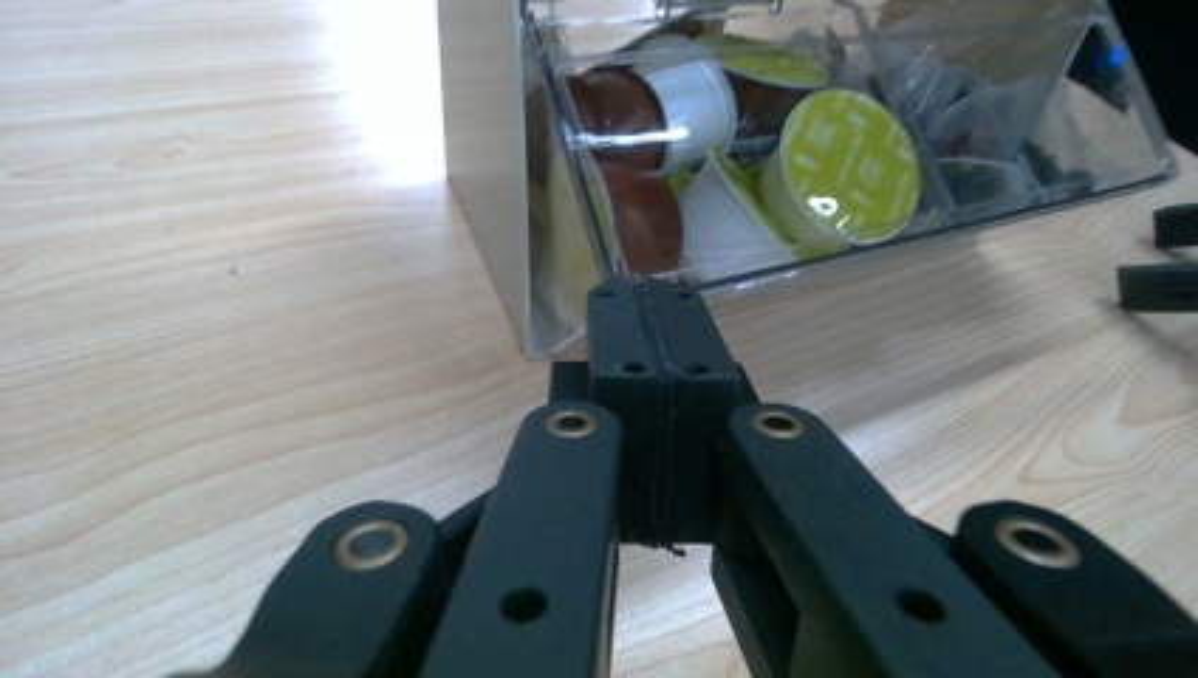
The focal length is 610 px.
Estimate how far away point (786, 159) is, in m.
0.191
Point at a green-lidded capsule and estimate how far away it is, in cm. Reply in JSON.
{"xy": [846, 168], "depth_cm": 19.6}
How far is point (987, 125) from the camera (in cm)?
27.0
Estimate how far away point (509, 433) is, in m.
0.224
